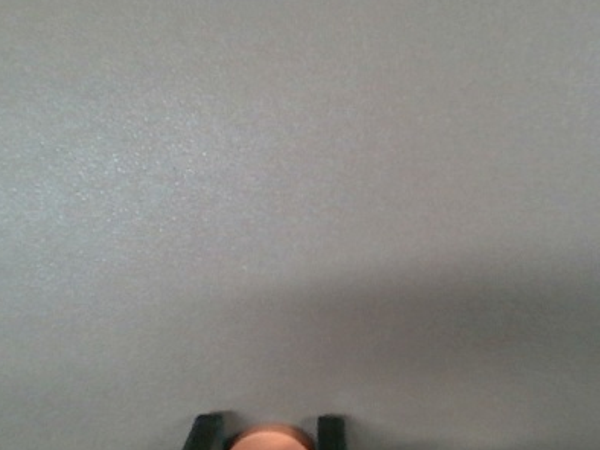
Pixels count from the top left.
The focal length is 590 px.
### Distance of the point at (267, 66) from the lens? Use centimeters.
Maybe 16.3 cm.

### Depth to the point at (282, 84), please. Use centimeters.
16.2 cm or so.

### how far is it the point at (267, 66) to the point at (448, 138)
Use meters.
Looks like 0.053 m.

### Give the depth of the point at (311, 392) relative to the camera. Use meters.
Maybe 0.158 m.

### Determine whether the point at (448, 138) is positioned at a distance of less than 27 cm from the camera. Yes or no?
yes

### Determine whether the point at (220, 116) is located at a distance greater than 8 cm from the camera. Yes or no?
yes

